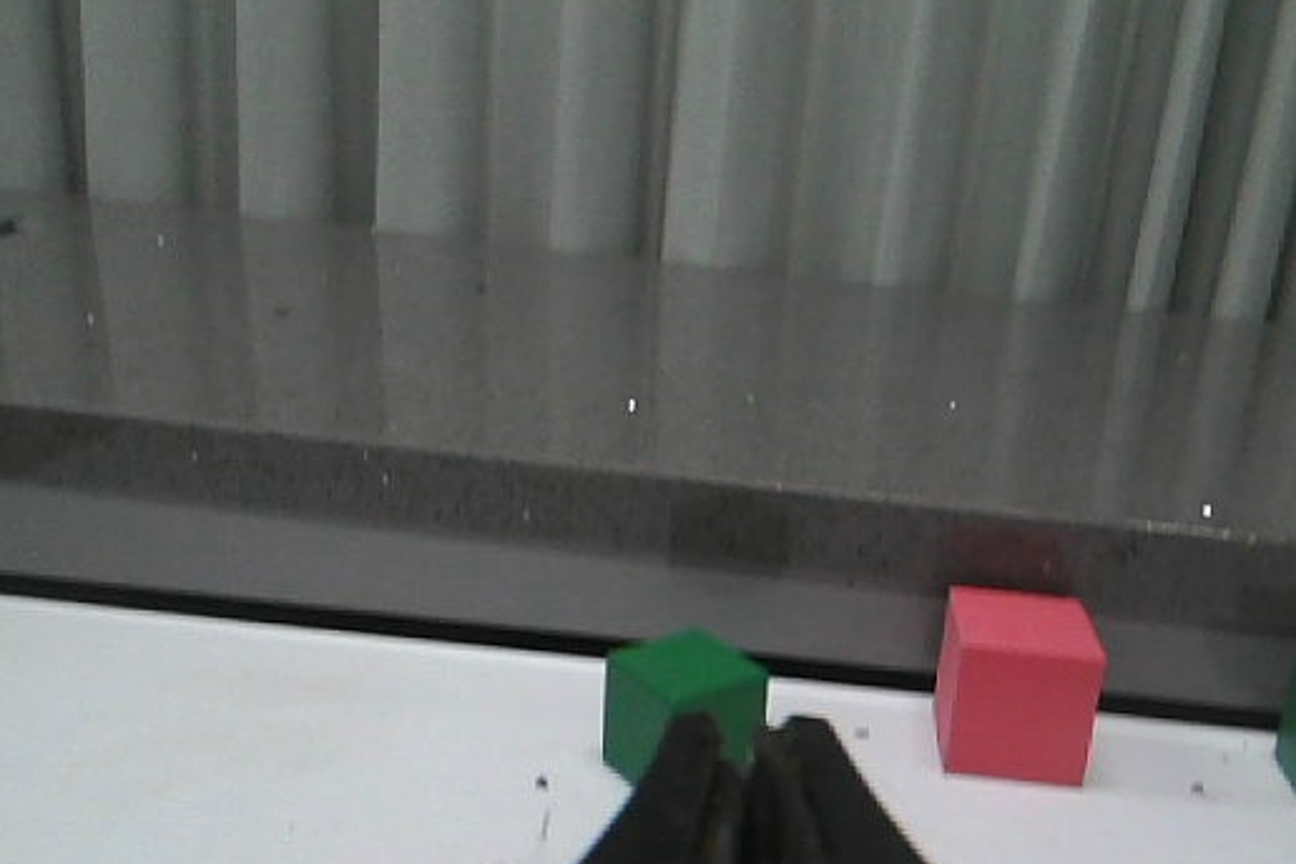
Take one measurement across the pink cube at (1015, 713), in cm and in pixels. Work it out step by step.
Actual size ≈ 8.4 cm
Opposite edges: (1008, 778), (1030, 593)
Size in pixels = sqrt((1030 - 1008)^2 + (778 - 593)^2) = 186 px
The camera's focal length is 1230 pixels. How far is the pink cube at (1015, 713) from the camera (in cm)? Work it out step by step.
Depth = focal length * actual size / size in pixels = 1230 * 8.4 / 186 = 55.5 cm
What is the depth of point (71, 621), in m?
0.59
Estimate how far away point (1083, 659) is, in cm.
50.4
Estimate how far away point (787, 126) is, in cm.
114.5
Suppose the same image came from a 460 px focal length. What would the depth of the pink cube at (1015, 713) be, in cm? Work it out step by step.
Depth = focal length * actual size / size in pixels = 460 * 8.4 / 186 = 20.8 cm
